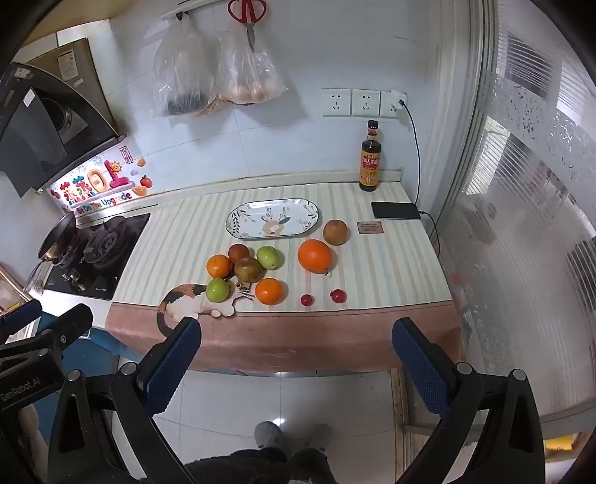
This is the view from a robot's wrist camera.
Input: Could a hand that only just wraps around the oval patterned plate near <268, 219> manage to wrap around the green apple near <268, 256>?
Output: yes
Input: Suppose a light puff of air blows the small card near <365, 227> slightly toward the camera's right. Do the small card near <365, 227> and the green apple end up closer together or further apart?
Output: further apart
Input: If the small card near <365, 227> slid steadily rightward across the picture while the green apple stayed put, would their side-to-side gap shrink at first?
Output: no
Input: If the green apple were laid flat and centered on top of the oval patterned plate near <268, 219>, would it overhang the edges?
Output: no
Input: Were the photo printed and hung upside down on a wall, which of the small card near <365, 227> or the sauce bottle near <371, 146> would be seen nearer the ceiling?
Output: the small card
